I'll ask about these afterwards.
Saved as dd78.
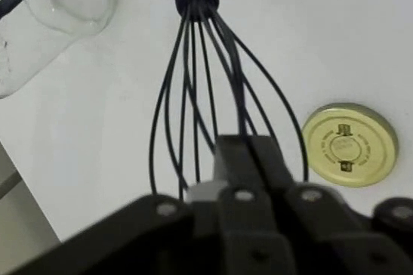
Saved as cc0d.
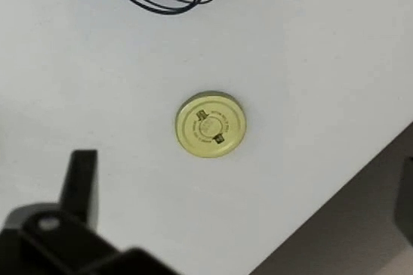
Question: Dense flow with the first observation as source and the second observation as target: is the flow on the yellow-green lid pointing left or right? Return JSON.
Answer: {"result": "left"}

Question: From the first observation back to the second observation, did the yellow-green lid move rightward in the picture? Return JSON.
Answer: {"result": "no"}

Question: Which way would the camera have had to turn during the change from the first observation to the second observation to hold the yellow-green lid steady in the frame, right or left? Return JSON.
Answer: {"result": "left"}

